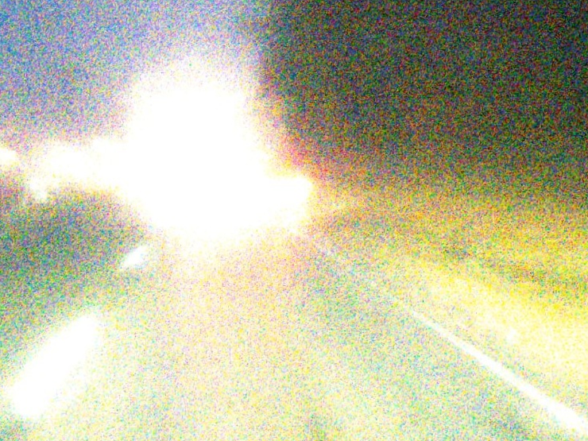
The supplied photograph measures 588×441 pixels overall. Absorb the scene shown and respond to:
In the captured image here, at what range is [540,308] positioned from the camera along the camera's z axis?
12296mm

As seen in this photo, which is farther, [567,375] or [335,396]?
[567,375]

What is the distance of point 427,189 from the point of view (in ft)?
109

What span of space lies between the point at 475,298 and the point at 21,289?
19.5 ft

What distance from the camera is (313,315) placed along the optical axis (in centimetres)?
1338

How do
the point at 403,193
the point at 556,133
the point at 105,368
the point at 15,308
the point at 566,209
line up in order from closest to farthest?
the point at 105,368, the point at 15,308, the point at 566,209, the point at 556,133, the point at 403,193

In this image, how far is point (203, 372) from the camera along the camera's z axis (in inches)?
380

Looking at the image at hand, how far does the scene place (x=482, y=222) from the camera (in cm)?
2298

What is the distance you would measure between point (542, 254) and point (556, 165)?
852 centimetres

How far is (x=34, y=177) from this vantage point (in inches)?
1702

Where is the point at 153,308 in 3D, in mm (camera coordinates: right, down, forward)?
(-1571, 941, 14399)

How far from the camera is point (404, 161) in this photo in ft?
165

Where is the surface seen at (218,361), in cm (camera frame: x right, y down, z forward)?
(-59, 104, 1005)

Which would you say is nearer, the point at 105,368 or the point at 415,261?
the point at 105,368

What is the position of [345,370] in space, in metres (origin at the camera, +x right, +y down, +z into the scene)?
(0.39, 1.10, 9.92)

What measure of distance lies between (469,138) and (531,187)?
565 inches

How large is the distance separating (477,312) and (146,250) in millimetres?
11017

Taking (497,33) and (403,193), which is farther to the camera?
(403,193)

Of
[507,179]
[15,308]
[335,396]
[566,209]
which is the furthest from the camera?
[507,179]

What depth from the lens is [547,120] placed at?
26.4 metres

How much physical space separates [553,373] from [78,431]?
4.26 metres

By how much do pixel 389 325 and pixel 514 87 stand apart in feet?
59.9

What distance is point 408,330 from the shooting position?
41.4ft
